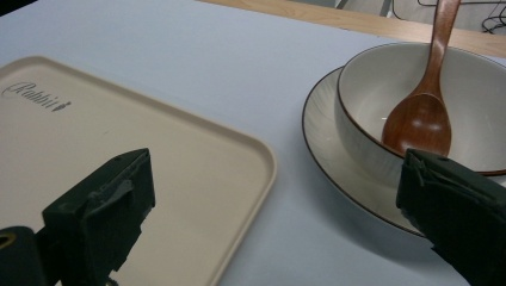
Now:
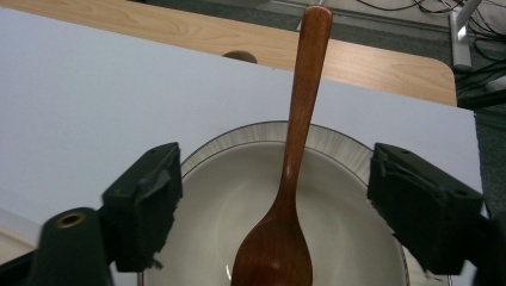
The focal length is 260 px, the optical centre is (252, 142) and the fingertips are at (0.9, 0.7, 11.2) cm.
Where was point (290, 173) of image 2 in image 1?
[436, 59]
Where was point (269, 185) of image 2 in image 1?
[401, 87]
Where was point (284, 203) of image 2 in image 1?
[431, 80]
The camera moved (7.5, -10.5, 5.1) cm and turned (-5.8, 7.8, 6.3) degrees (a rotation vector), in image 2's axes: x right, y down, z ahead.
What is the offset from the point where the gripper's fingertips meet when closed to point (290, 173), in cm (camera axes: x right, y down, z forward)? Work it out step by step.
Match in image 1: (436, 59)
Lens distortion: small
With the camera's turn undone = (436, 59) rotated by (5.8, -7.8, -6.3) degrees = (382, 20)
Parallax in y = 20 - 173 = -153 px
Pixels from centre = 20 - 142 = -122 px
Depth = (focal length · move down - pixels from centre · move ahead) / parallax = (260 · (-10.5) - (-122) · 5.1) / (-153) = (-2730 - (-622.2)) / (-153) = -2107.8 / (-153) = 13.8 cm
Right of the camera = (x - centre x) · depth / focal length = (290 - 252) · 13.8 / 260 = 2.0 cm
Down from the camera = (y - centre y) · depth / focal length = (173 - 142) · 13.8 / 260 = 1.6 cm
Offset = (right, down, depth) - fingertips = (2.0, 1.6, 13.8) - (0.9, 0.7, 11.2) = (1.1, 0.9, 2.6) cm
If I closed now, would that point be between the fingertips? no
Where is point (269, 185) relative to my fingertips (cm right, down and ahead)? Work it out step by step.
Match in image 1: (401, 87)
Lens distortion: small
With the camera's turn undone = (401, 87) rotated by (5.8, -7.8, -6.3) degrees = (353, 50)
Parallax in y = 50 - 185 = -135 px
Pixels from centre = 50 - 142 = -92 px
Depth = (focal length · move down - pixels from centre · move ahead) / parallax = (260 · (-10.5) - (-92) · 5.1) / (-135) = (-2730 - (-469.2)) / (-135) = -2260.8 / (-135) = 16.7 cm
Right of the camera = (x - centre x) · depth / focal length = (269 - 252) · 16.7 / 260 = 1.1 cm
Down from the camera = (y - centre y) · depth / focal length = (185 - 142) · 16.7 / 260 = 2.8 cm
Offset = (right, down, depth) - fingertips = (1.1, 2.8, 16.7) - (0.9, 0.7, 11.2) = (0.2, 2.1, 5.5) cm
If I closed now, would that point be between the fingertips? no
